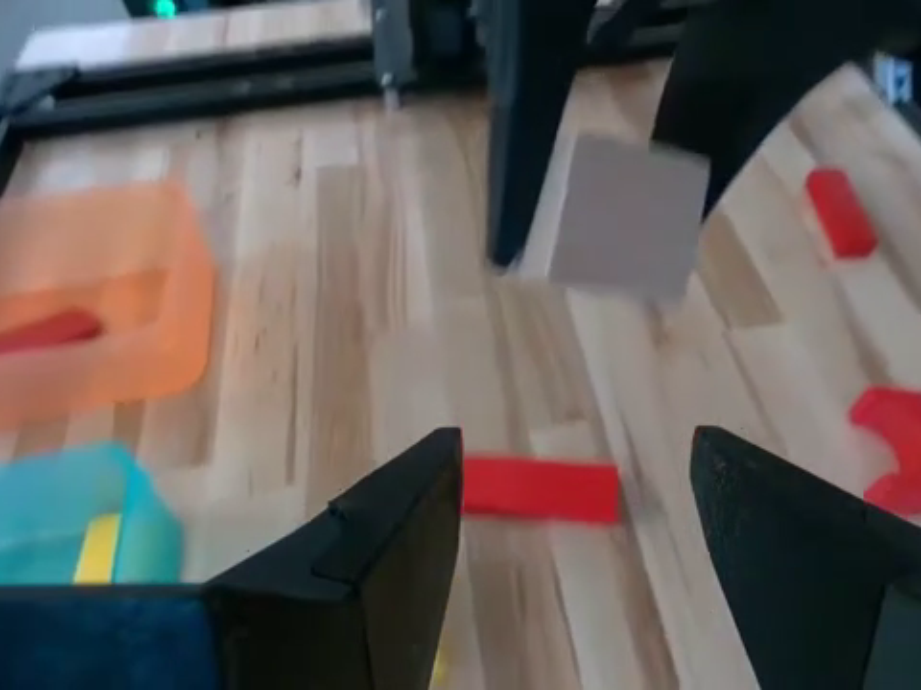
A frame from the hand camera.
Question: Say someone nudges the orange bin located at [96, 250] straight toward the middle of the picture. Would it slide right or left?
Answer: right

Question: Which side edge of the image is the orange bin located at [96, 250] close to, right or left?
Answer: left

